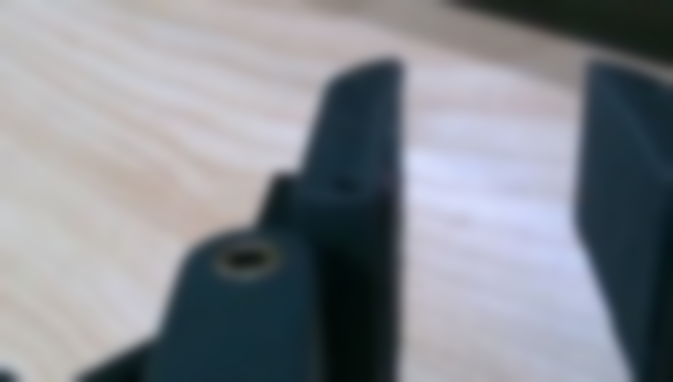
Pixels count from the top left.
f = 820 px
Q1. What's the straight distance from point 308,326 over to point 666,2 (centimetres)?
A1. About 12.3 cm

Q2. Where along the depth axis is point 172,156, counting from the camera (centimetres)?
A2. About 21.4 cm

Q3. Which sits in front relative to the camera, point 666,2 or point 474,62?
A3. Point 666,2

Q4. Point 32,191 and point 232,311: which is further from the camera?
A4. Point 32,191

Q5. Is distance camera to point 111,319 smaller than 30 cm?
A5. Yes

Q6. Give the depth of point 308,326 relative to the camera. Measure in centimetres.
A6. About 6.6 cm

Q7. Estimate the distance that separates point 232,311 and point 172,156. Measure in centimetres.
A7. About 15.1 cm

